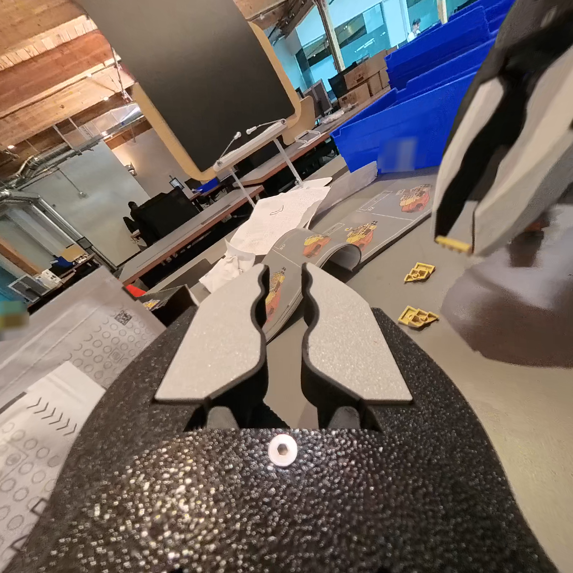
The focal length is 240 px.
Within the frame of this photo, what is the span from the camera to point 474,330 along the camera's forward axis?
16.4 centimetres

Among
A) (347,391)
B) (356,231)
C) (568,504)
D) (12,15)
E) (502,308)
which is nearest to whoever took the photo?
(347,391)

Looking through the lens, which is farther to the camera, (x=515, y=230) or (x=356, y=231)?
(x=356, y=231)

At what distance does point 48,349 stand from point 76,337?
17 millimetres

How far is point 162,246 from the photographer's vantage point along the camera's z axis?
1860 millimetres

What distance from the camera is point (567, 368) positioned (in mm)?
127

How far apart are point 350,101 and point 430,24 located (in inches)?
190.67

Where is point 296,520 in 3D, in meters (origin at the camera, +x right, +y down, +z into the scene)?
(0.002, 0.039, 0.040)

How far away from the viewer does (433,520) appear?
4.1 centimetres

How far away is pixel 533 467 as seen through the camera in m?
0.107

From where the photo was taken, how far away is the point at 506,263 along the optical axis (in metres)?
0.191

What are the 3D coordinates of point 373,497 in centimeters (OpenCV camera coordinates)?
(1.6, 3.8, 4.3)

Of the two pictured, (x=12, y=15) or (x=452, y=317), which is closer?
(x=452, y=317)

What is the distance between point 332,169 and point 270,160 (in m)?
1.945

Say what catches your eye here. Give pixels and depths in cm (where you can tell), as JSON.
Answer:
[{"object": "plate", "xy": [453, 244], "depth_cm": 14.3}, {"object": "open instruction booklet", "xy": [347, 238]}]

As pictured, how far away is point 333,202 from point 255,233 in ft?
0.533

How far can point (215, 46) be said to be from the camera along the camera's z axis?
0.547 meters

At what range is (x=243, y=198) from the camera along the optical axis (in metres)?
1.746
